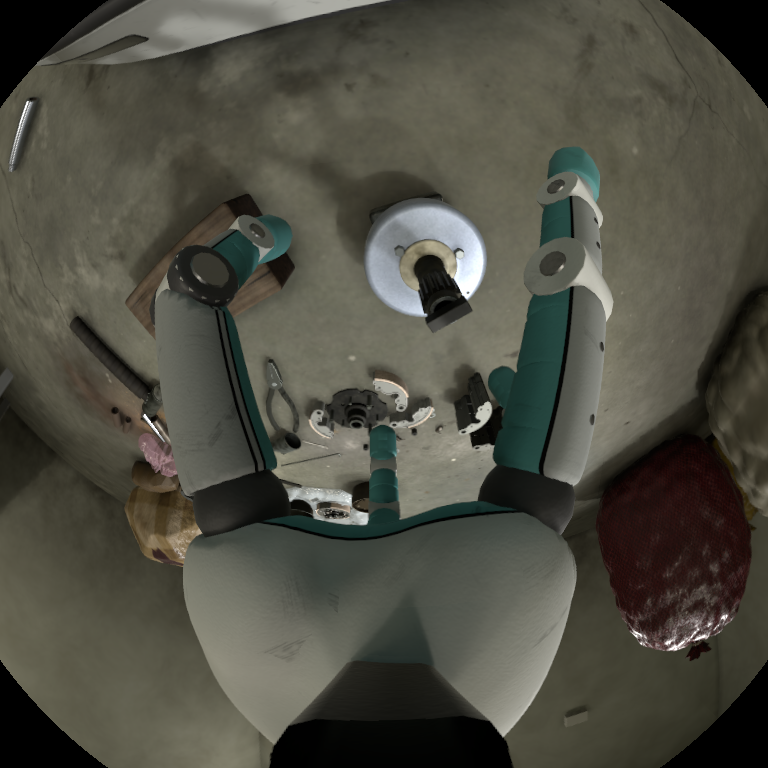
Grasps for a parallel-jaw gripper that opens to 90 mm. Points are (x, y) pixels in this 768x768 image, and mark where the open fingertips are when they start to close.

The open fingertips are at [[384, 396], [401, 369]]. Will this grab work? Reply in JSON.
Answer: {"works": true}

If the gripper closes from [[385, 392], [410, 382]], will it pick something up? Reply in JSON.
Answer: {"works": true}

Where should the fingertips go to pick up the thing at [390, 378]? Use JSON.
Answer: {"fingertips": [[365, 382], [415, 387]]}

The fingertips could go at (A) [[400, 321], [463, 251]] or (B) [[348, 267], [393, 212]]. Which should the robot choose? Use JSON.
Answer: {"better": "A", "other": "finger_hits_object"}

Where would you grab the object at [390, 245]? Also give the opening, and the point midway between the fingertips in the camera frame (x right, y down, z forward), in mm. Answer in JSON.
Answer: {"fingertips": [[389, 311], [489, 273]], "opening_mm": 76, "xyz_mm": [38, -64, 189]}

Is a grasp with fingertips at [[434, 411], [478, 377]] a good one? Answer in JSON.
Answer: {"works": false, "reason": "slips"}

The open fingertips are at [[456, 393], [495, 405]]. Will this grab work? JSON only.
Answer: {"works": true}

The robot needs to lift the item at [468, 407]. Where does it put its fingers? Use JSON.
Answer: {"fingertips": [[452, 420], [493, 388]]}

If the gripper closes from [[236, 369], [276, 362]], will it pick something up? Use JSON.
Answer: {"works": false, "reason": "off_balance"}

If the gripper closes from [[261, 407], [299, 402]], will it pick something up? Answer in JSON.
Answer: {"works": true}

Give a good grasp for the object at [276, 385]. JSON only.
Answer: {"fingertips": [[256, 399], [306, 401]]}

